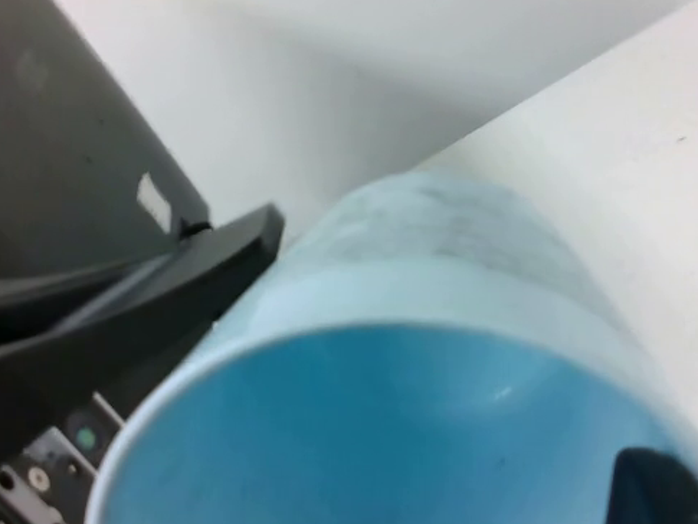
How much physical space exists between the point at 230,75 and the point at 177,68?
1.62 inches

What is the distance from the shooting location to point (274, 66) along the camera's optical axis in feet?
2.255

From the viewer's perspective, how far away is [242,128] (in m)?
0.708

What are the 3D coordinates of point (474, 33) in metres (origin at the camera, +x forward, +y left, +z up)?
(0.702, -0.099, 0.182)

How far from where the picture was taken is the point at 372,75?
704 millimetres

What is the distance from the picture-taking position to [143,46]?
663 mm

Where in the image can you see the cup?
(383, 470)

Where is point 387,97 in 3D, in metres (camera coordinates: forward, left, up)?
(0.716, -0.032, 0.135)

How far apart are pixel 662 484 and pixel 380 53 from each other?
62.4 centimetres

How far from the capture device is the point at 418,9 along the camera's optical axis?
0.684m

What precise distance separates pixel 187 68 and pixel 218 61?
24 millimetres

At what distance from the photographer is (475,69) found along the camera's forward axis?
0.717 m

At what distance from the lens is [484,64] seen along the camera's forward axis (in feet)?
2.348

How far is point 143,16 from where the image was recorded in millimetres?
651
